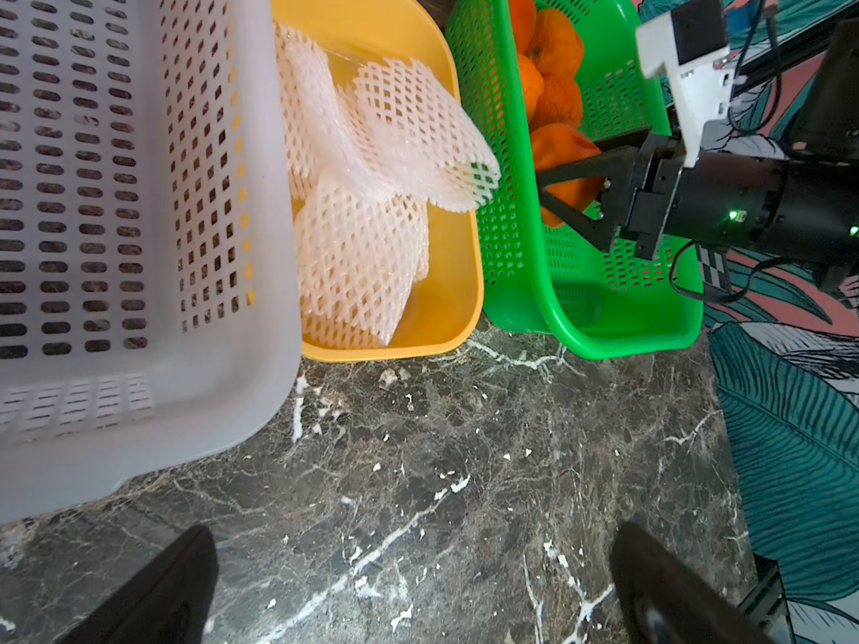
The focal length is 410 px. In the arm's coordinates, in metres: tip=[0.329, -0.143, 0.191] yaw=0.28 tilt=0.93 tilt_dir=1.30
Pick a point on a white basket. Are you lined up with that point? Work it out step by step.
White basket: pixel (71, 299)
Going straight down, the gripper lands at: (233, 482)
Error right in the picture ~ -0.088 m
Error up in the picture ~ 0.086 m
Picture right, in the arm's axes = (cos(yaw), sin(yaw)) = (cos(0.28), sin(0.28)) = (0.961, 0.276)
Picture up, in the arm's axes = (-sin(yaw), cos(yaw)) = (-0.276, 0.961)
Move = error right * picture right + error up * picture up = -0.088 * (0.961, 0.276) + 0.086 * (-0.276, 0.961) = (-0.108, 0.058) m
Goal = tip + move = (0.329, -0.143) + (-0.108, 0.058) = (0.221, -0.085) m
Distance to move = sqrt((-0.108)**2 + 0.058**2) = 0.123 m
Lined up (within 0.02 m)? 0.123 >= 0.02, so no
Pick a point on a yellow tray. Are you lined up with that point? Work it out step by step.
Yellow tray: pixel (337, 1)
Going straight down, the gripper lands at: (233, 482)
Error right in the picture ~ 0.024 m
Error up in the picture ~ 0.299 m
Picture right, in the arm's axes = (cos(yaw), sin(yaw)) = (cos(0.28), sin(0.28)) = (0.961, 0.276)
Picture up, in the arm's axes = (-sin(yaw), cos(yaw)) = (-0.276, 0.961)
Move = error right * picture right + error up * picture up = 0.024 * (0.961, 0.276) + 0.299 * (-0.276, 0.961) = (-0.059, 0.294) m
Goal = tip + move = (0.329, -0.143) + (-0.059, 0.294) = (0.270, 0.151) m
Distance to move = sqrt((-0.059)**2 + 0.294**2) = 0.300 m
Lined up (within 0.02 m)? 0.300 >= 0.02, so no
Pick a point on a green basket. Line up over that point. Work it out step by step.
Green basket: pixel (578, 293)
Going straight down, the gripper lands at: (233, 482)
Error right in the picture ~ 0.344 m
Error up in the picture ~ 0.169 m
Picture right, in the arm's axes = (cos(yaw), sin(yaw)) = (cos(0.28), sin(0.28)) = (0.961, 0.276)
Picture up, in the arm's axes = (-sin(yaw), cos(yaw)) = (-0.276, 0.961)
Move = error right * picture right + error up * picture up = 0.344 * (0.961, 0.276) + 0.169 * (-0.276, 0.961) = (0.284, 0.257) m
Goal = tip + move = (0.329, -0.143) + (0.284, 0.257) = (0.613, 0.114) m
Distance to move = sqrt(0.284**2 + 0.257**2) = 0.383 m
Lined up to begin with (within 0.02 m)? 0.383 >= 0.02, so no
